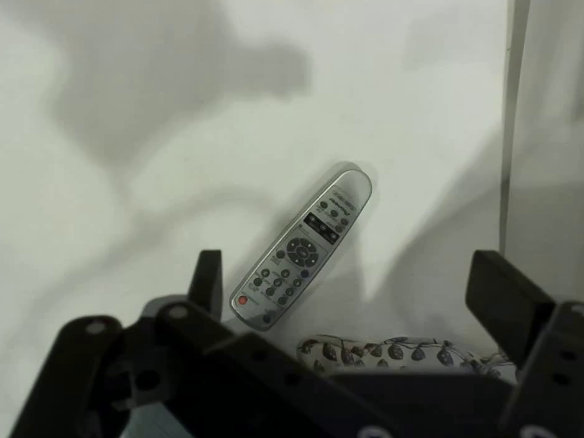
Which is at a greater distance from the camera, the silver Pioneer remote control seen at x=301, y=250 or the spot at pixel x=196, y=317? the silver Pioneer remote control seen at x=301, y=250
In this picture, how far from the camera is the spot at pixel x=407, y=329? approximately 17.7 inches
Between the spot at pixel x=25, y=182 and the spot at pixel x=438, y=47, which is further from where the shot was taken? the spot at pixel x=438, y=47
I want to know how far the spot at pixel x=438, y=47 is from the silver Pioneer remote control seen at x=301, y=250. approximately 8.7 inches
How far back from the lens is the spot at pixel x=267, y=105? approximately 15.7 inches
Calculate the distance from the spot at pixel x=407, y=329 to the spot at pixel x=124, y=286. approximately 10.5 inches
